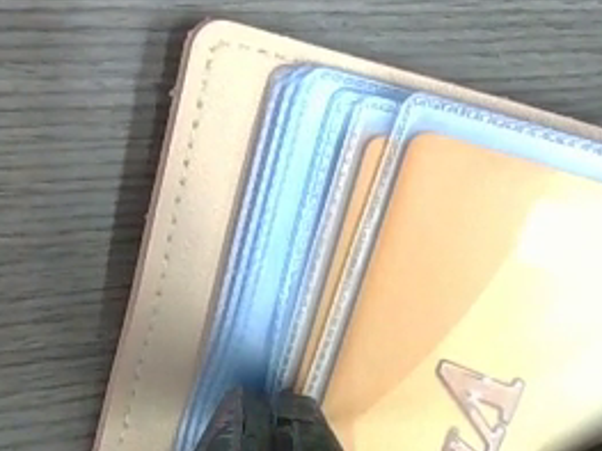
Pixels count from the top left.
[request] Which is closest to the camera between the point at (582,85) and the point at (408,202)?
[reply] The point at (408,202)
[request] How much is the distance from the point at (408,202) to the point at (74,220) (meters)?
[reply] 0.052 metres
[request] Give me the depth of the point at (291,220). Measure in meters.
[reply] 0.142 metres
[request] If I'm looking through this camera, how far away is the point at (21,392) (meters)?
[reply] 0.141 metres
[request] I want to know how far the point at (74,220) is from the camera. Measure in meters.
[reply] 0.139 metres
